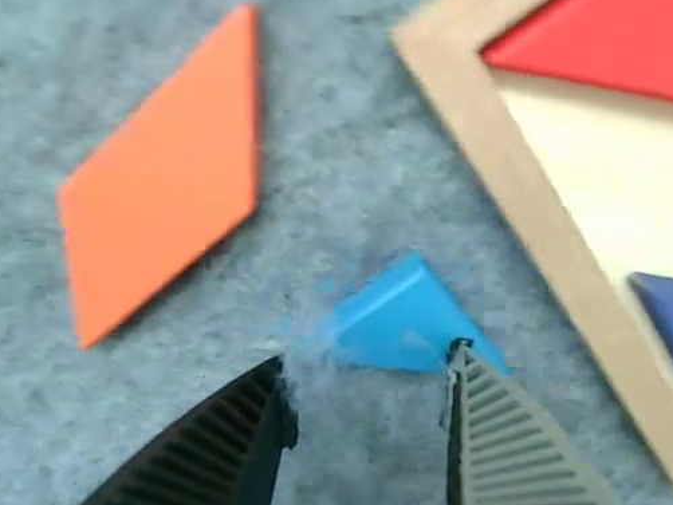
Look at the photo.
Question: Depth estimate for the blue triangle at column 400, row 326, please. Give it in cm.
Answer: 11.9

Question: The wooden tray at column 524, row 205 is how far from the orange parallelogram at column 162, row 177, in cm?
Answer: 6.3

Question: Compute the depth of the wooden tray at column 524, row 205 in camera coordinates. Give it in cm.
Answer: 10.6

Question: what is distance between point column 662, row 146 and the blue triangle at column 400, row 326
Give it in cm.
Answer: 5.7

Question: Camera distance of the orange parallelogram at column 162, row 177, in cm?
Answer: 10.4

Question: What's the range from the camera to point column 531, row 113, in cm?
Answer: 10.5

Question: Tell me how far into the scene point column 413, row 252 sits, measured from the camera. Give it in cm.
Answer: 11.9

